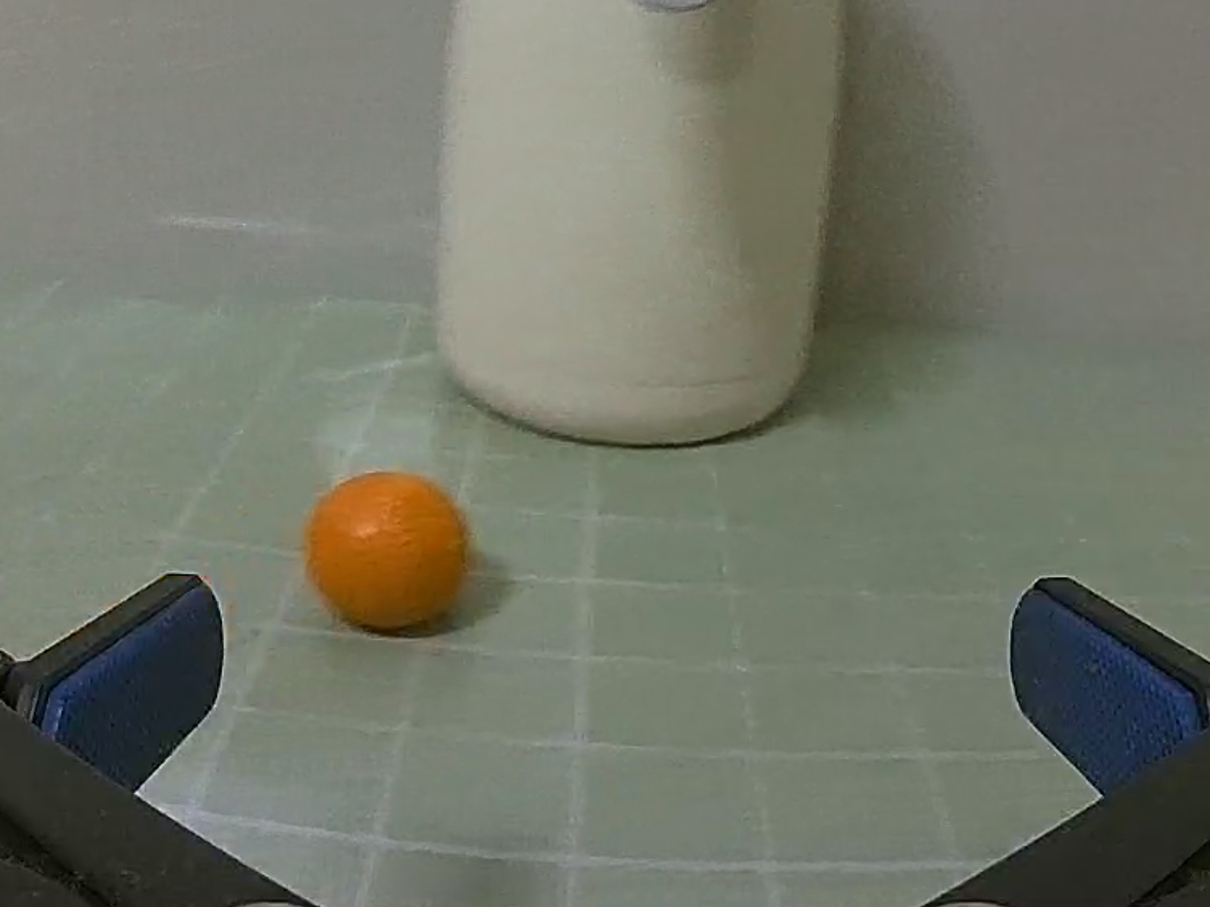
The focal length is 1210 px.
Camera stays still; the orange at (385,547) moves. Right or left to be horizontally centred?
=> right
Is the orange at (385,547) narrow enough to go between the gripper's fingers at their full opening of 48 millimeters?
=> yes
